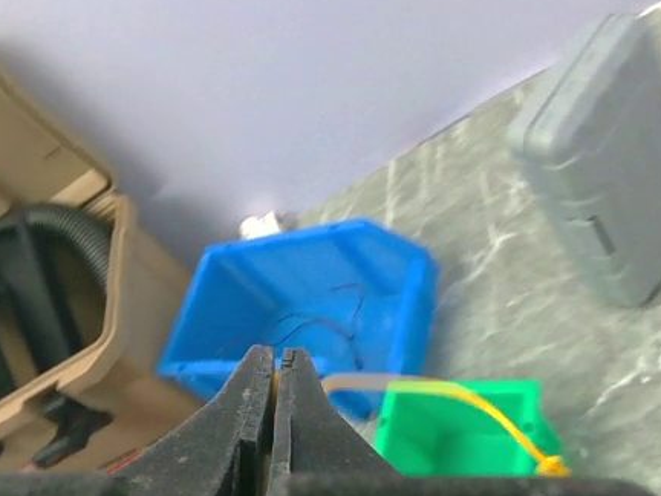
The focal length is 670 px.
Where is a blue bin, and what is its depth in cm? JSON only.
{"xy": [320, 290], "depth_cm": 71.0}
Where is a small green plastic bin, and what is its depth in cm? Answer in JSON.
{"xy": [441, 440], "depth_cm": 54.6}
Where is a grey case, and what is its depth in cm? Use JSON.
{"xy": [594, 133], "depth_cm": 41.7}
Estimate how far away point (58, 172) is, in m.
0.782
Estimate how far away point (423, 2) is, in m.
0.682
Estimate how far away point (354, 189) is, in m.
0.817
